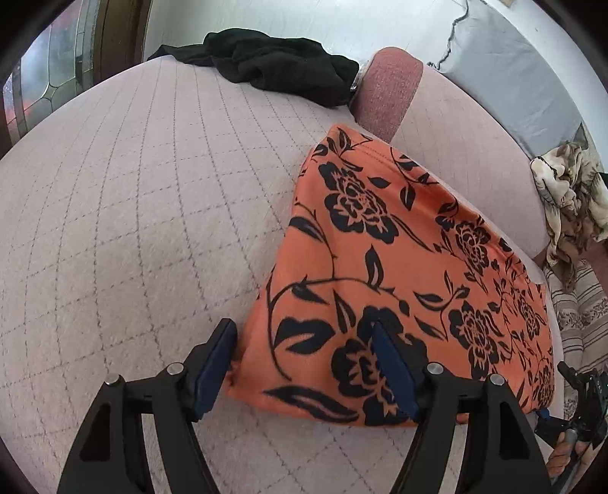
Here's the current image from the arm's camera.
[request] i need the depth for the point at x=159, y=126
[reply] Maybe 191 mm.
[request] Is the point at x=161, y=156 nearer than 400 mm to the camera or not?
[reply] yep
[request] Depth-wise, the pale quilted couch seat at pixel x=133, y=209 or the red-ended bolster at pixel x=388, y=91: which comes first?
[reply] The pale quilted couch seat.
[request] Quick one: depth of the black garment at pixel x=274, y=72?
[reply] The camera is 276 mm from the black garment at pixel x=274, y=72.
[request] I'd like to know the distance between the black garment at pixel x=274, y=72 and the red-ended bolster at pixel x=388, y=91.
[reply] Roughly 231 mm.
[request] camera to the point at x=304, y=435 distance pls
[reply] I'd say 101 mm.
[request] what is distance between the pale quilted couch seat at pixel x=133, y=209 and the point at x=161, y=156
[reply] Roughly 67 mm.
